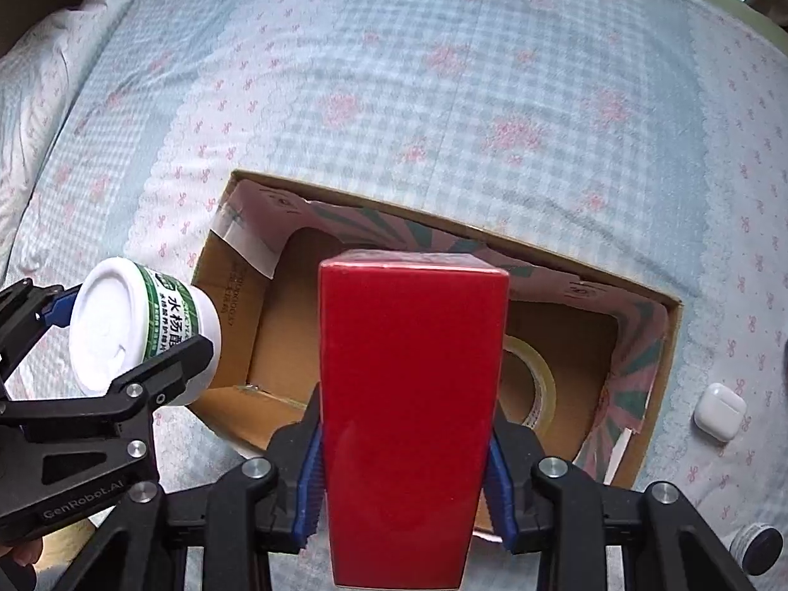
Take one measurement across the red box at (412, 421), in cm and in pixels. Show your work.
Real size ≈ 4.0 cm
Opposite edges: (321, 419), (491, 423)
Size in the image = √((491 − 321)² + (423 − 419)²) = 170 px
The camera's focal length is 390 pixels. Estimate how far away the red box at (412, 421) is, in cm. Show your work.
Depth = focal length × real size ÷ size in the image = 390 × 4.0 ÷ 170 = 9.2 cm
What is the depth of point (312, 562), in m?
0.301
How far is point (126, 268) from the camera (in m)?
0.146
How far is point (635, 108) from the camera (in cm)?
29.6
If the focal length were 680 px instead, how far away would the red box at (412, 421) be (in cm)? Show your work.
Depth = focal length × real size ÷ size in the image = 680 × 4.0 ÷ 170 = 16.0 cm
